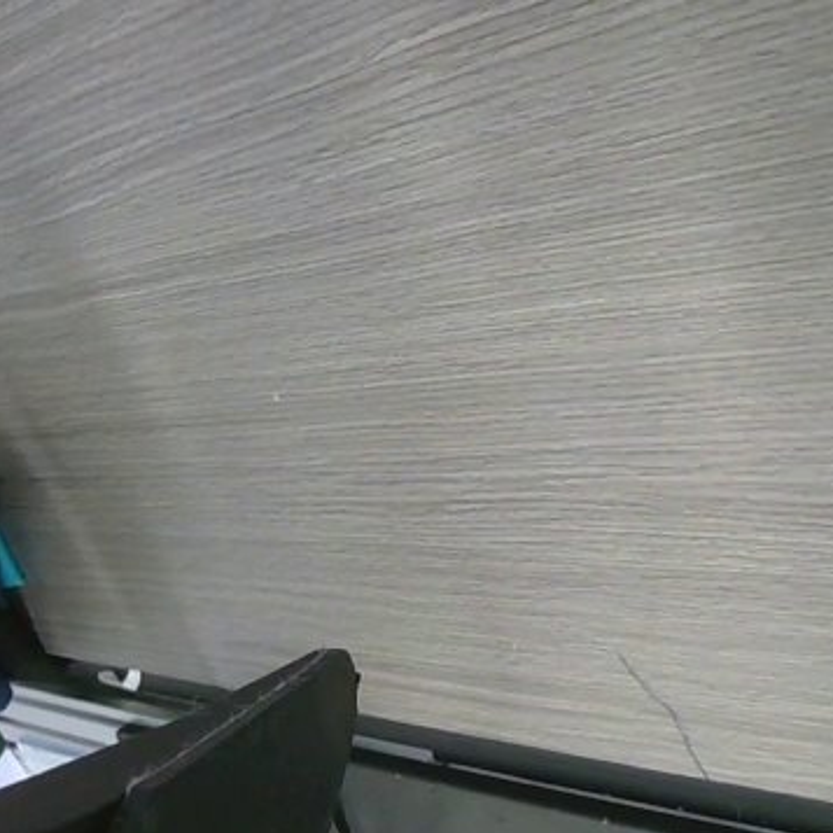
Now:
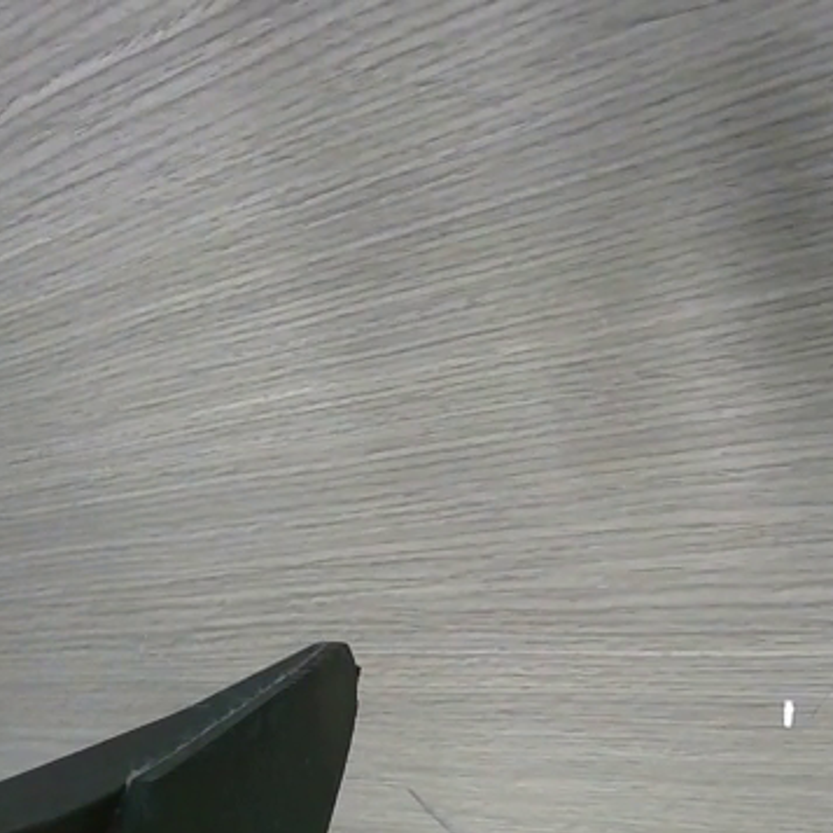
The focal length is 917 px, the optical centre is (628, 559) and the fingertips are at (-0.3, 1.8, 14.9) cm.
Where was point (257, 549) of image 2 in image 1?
[524, 434]
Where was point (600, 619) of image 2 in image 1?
[827, 512]
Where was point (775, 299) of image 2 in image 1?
out of view
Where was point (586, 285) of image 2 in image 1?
out of view
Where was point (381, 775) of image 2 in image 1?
[594, 640]
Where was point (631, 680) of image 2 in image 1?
out of view
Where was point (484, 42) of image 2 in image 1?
[815, 27]
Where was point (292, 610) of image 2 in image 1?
[545, 489]
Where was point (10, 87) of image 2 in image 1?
[391, 32]
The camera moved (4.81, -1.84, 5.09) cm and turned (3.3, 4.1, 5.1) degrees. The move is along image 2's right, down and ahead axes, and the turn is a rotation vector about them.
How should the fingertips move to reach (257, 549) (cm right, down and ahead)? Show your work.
Same point in image 1: (524, 434)
Lens distortion: small
Without the rotation = (524, 434) rotated by (-3.3, -4.1, -5.1) degrees = (449, 499)
Disparity in x = 449 - 257 = 192 px
Pixels from centre = 449 - 628 = -179 px
Depth = (focal length × move right - pixels from centre × move ahead) / disparity = (917 × 4.81 - (-179) × 5.09) / 192 = (4410.77 - (-911.11)) / 192 = 5321.88 / 192 = 27.7 cm
Right of the camera = (x - centre x) × depth / focal length = (257 - 628) × 27.7 / 917 = -11.2 cm
Down from the camera = (y - centre y) × depth / focal length = (549 - 559) × 27.7 / 917 = -0.3 cm
Offset = (right, down, depth) - fingertips = (-11.2, -0.3, 27.7) - (-0.3, 1.8, 14.9) = (-10.9, -2.1, 12.8) cm
Would closing now pinch that exact spot? no
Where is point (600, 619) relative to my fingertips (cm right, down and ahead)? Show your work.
Same point in image 1: (827, 512)
Lens distortion: small
Without the rotation = (827, 512) rotated by (-3.3, -4.1, -5.1) degrees = (756, 551)
Disparity in x = 756 - 600 = 156 px
Pixels from centre = 756 - 628 = 128 px
Depth = (focal length × move right - pixels from centre × move ahead) / disparity = (917 × 4.81 - 128 × 5.09) / 156 = (4410.77 - 651.52) / 156 = 3759.25 / 156 = 24.1 cm
Right of the camera = (x - centre x) × depth / focal length = (600 - 628) × 24.1 / 917 = -0.7 cm
Down from the camera = (y - centre y) × depth / focal length = (619 - 559) × 24.1 / 917 = 1.6 cm
Offset = (right, down, depth) - fingertips = (-0.7, 1.6, 24.1) - (-0.3, 1.8, 14.9) = (-0.4, -0.2, 9.2) cm
Would closing now pinch that exact spot? no
